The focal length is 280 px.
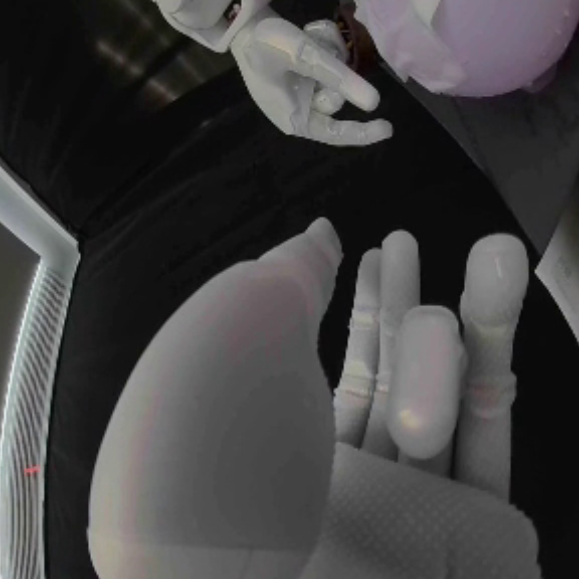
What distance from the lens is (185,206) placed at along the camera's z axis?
106.3 centimetres

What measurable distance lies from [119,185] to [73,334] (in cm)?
67.3

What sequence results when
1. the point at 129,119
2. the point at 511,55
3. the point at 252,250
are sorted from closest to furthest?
the point at 511,55 < the point at 252,250 < the point at 129,119

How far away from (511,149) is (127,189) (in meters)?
1.63

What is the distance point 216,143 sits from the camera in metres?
1.13

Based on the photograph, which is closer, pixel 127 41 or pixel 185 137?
pixel 127 41

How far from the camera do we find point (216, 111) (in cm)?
118.1

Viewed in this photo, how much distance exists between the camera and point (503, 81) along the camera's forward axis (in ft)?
0.39

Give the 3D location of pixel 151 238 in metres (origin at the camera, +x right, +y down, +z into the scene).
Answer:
(-0.584, -0.181, 1.095)

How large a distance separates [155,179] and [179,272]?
585mm

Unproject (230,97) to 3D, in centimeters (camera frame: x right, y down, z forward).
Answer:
(-27.3, -70.3, 114.9)

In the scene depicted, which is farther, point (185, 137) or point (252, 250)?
point (185, 137)

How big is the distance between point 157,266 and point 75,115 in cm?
83.0

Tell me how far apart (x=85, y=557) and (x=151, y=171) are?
4.692 feet

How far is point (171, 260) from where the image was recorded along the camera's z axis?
38.50 inches

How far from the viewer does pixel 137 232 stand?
1172 millimetres

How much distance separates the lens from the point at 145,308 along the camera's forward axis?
949mm

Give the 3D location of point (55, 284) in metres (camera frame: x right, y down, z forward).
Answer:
(-1.299, -0.050, 1.227)

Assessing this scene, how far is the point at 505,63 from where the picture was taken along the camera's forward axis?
10.6cm

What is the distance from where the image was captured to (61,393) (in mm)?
1058

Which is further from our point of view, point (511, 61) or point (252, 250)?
point (252, 250)

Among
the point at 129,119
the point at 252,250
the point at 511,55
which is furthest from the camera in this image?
the point at 129,119

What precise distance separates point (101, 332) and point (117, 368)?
233 mm
